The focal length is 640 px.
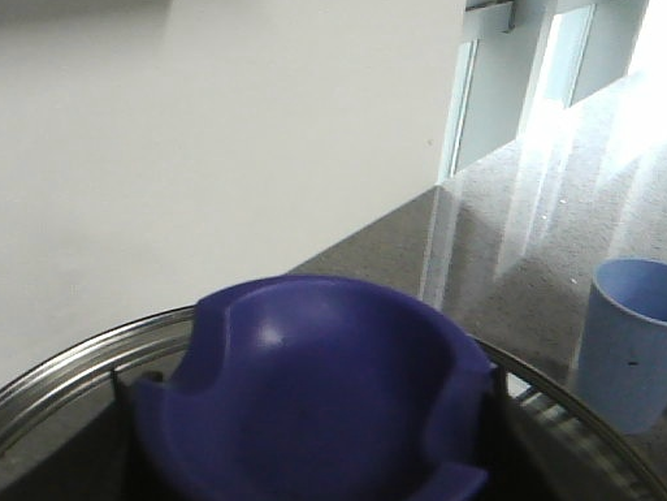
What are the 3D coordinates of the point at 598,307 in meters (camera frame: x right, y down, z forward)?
(0.173, 0.037, 0.424)

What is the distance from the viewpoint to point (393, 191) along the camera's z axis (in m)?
0.718

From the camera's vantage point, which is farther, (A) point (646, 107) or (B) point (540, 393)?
(A) point (646, 107)

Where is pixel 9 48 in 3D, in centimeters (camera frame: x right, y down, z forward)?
(-17.2, -10.7, 33.6)

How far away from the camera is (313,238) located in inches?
24.78

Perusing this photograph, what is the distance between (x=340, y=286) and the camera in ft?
0.411

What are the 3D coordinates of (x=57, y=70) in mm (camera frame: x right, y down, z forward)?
(-157, -103, 361)

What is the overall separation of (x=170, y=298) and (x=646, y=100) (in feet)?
3.197

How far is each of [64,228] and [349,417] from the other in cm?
34.1

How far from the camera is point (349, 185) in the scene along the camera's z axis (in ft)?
2.108

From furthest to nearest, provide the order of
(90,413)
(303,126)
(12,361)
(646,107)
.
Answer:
(646,107) > (303,126) > (12,361) > (90,413)

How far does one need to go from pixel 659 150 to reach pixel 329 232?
564 mm

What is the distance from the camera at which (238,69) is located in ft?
1.542

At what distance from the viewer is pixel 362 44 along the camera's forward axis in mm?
577

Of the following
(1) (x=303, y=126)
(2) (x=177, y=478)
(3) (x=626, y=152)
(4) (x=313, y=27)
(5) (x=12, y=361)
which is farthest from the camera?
(3) (x=626, y=152)

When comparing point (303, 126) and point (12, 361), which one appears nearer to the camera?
point (12, 361)

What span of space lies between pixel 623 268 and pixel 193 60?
33.3cm

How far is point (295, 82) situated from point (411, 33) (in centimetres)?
17.4

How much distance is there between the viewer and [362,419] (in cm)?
10.9

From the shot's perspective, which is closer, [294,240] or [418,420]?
[418,420]

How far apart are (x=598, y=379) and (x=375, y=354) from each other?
0.372m

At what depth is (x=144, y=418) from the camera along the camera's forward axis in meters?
0.093

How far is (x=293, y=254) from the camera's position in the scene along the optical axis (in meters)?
0.609
